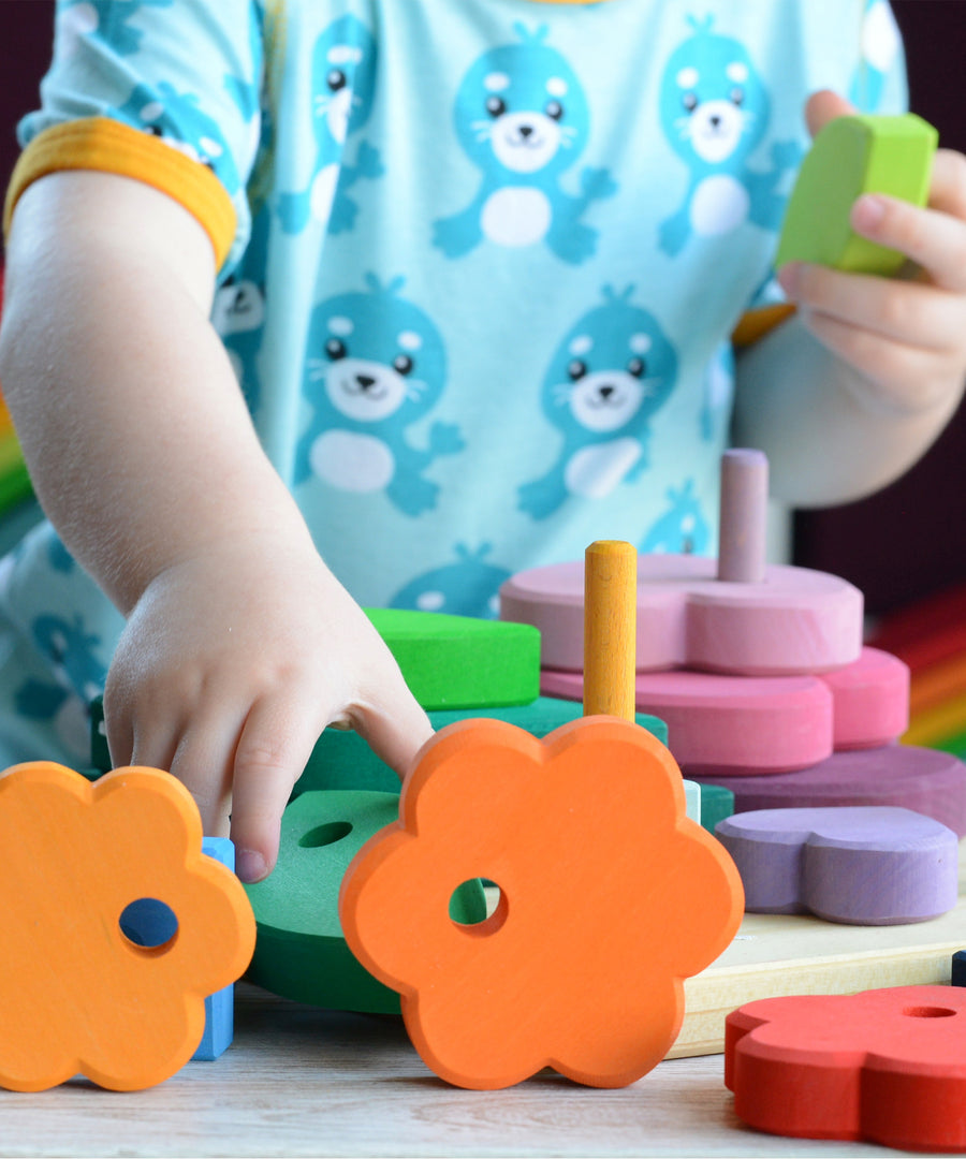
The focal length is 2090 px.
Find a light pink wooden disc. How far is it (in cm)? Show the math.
Location: (766, 714)
Opposite edges: (544, 693), (906, 710)
Size in the image = sqrt((906 - 544)^2 + (710 - 693)^2) = 362 px
Real size ≈ 8.4 cm
Depth = focal length * real size / size in the image = 2090 * 8.4 / 362 = 48.5 cm
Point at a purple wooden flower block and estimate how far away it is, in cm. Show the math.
Location: (845, 864)
Opposite edges: (726, 848), (957, 873)
Size in the image = sqrt((957 - 726)^2 + (873 - 848)^2) = 232 px
Real size ≈ 4.7 cm
Depth = focal length * real size / size in the image = 2090 * 4.7 / 232 = 42.3 cm
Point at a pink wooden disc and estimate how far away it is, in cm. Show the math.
Location: (702, 618)
Opposite edges: (500, 604), (859, 625)
Size in the image = sqrt((859 - 500)^2 + (625 - 604)^2) = 360 px
Real size ≈ 8.8 cm
Depth = focal length * real size / size in the image = 2090 * 8.8 / 360 = 51.1 cm
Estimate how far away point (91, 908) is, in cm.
35.6
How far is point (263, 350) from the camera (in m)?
0.65
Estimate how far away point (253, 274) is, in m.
0.65
